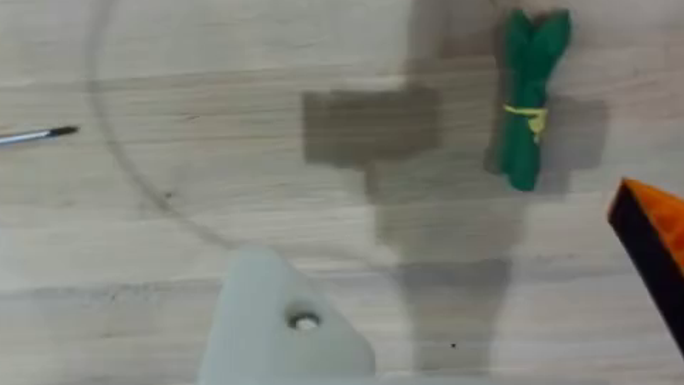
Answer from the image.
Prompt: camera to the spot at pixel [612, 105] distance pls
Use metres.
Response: 0.305 metres.

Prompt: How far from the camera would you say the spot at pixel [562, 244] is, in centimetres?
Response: 33.0 centimetres.

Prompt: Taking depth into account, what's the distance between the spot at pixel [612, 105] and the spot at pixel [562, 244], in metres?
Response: 0.092 metres.

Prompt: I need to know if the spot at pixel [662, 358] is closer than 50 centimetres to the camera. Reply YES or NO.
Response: YES.

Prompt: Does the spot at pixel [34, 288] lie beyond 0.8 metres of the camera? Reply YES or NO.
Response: NO.

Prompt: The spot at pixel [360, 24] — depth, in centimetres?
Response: 30.3 centimetres.

